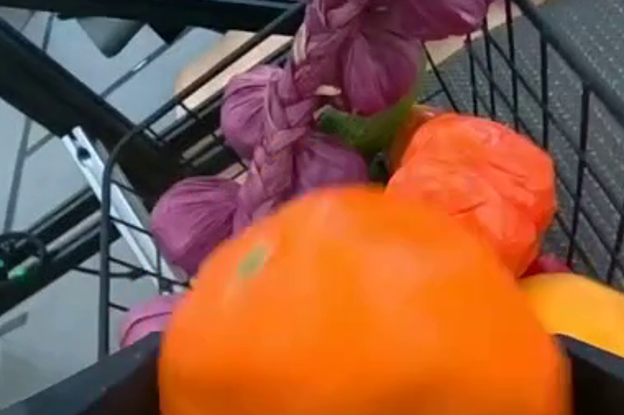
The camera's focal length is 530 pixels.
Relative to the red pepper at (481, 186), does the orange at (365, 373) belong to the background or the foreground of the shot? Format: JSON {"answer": "the foreground"}
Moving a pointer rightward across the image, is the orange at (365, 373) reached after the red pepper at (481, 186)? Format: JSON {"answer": "no"}
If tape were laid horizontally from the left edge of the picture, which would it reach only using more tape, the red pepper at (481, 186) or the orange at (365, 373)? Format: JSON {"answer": "the red pepper"}
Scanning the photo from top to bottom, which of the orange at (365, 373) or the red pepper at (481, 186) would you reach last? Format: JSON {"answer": "the orange"}
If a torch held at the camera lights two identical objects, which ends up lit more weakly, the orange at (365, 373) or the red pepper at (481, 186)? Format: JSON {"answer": "the red pepper"}
